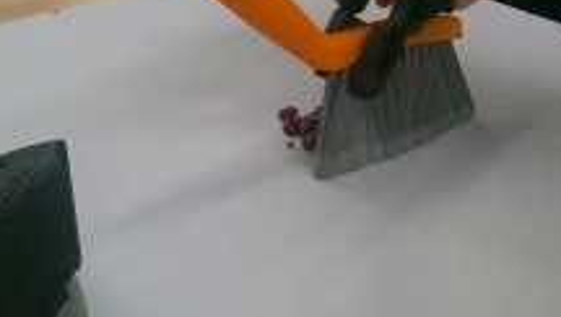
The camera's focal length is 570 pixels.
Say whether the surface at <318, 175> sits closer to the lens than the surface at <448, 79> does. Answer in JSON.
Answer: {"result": true}
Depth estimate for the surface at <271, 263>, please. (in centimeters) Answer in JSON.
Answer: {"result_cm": 25.3}
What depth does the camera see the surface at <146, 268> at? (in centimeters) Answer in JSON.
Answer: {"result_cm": 24.1}
